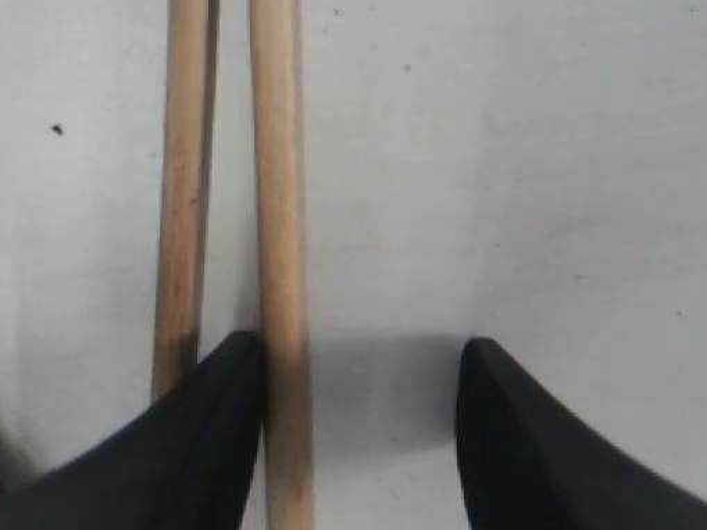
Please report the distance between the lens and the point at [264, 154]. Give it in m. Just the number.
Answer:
0.111
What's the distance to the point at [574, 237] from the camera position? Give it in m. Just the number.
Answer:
0.117
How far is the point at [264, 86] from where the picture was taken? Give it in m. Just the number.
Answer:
0.108
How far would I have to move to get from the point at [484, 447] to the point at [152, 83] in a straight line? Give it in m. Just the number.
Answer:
0.077
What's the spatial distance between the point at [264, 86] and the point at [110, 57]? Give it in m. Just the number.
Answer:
0.025
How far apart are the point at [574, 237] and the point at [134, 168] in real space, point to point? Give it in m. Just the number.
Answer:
0.075
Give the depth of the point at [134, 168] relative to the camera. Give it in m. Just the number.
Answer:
0.114
